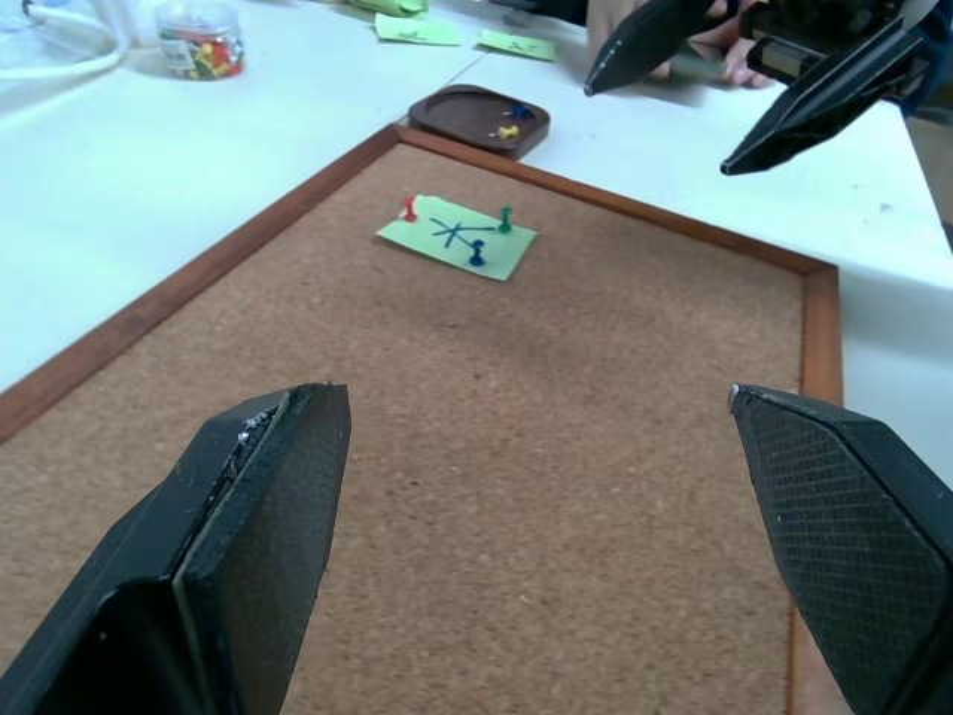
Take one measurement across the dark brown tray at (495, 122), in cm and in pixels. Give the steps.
Actual size ≈ 9.6 cm
Opposite edges: (424, 100), (543, 138)
Size in the image = √((543 - 424)² + (138 - 100)²) = 125 px
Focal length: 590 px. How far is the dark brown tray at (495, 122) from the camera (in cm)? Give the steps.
Depth = focal length × actual size / size in the image = 590 × 9.6 / 125 = 45.3 cm
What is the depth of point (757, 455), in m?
0.10
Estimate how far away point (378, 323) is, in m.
0.26
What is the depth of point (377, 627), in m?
0.17
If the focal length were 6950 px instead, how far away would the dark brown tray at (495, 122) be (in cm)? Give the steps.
Depth = focal length × actual size / size in the image = 6950 × 9.6 / 125 = 533.8 cm
